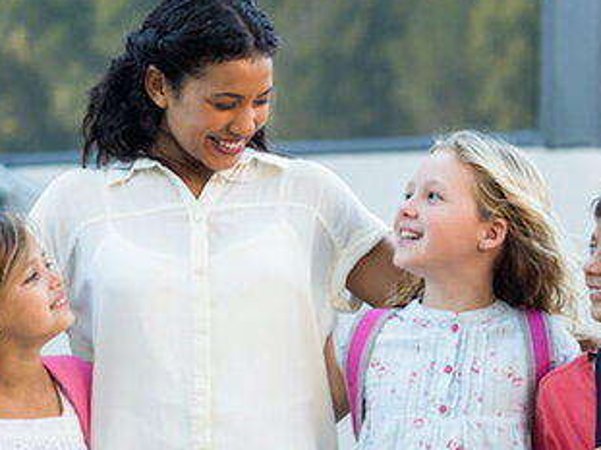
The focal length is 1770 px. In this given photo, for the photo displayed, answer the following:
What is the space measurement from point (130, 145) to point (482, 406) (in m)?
0.84

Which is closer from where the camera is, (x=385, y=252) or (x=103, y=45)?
(x=385, y=252)

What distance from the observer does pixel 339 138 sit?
6.39 m

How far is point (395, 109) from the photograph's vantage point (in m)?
6.38

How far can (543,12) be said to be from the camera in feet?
19.9

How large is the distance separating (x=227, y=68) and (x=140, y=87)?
244mm

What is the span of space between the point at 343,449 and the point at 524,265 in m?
2.78

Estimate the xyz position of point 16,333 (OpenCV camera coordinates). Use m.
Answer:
(-0.52, 0.20, 3.19)

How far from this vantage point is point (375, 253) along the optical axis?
3457 millimetres

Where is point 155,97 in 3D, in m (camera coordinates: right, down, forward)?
(-0.28, -0.24, 3.37)

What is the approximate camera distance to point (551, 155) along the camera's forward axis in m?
5.98

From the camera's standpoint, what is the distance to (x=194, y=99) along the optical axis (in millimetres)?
3257

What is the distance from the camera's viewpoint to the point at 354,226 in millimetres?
3419

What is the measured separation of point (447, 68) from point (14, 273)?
3.39 meters

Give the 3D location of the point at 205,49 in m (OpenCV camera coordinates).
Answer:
(-0.17, -0.32, 3.24)

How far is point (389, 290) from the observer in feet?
11.4

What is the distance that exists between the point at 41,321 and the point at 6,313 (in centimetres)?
6

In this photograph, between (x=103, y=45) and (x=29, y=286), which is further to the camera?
(x=103, y=45)

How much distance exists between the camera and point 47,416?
3226 millimetres

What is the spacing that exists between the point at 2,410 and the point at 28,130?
365 cm

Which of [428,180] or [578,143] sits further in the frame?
[578,143]
